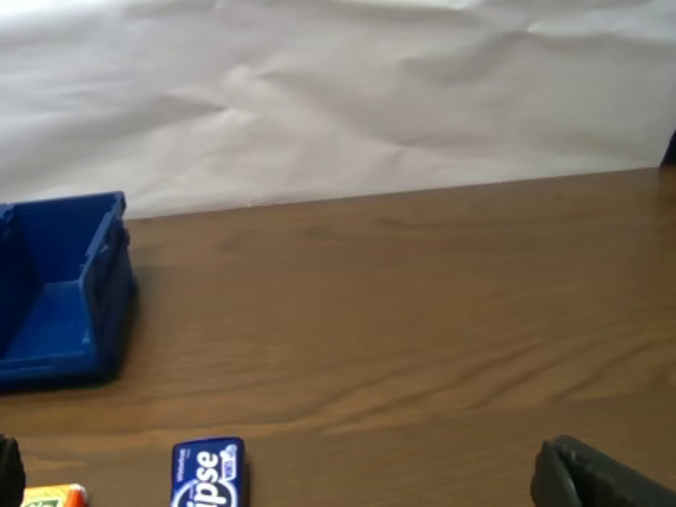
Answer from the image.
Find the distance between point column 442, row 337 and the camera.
0.413 m

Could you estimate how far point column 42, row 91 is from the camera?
0.522 m

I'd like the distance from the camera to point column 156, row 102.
0.551 m

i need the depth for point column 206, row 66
0.545 m

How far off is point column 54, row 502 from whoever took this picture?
0.254 m

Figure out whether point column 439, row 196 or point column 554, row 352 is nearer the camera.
Point column 554, row 352

